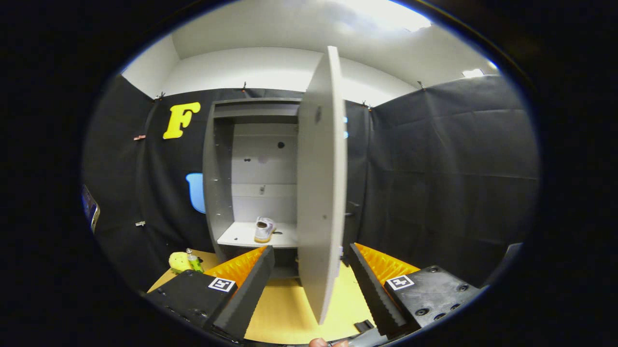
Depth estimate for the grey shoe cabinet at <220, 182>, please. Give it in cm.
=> Around 59.9 centimetres.
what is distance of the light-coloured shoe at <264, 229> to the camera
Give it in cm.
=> Maybe 59.8 centimetres.
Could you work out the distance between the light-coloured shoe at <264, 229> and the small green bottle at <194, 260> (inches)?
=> Around 18.0 inches, point to point.
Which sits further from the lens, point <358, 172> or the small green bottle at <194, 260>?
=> Point <358, 172> lies farther out.
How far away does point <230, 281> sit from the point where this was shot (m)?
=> The camera is 0.066 metres from point <230, 281>.
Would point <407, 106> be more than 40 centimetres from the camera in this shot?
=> yes
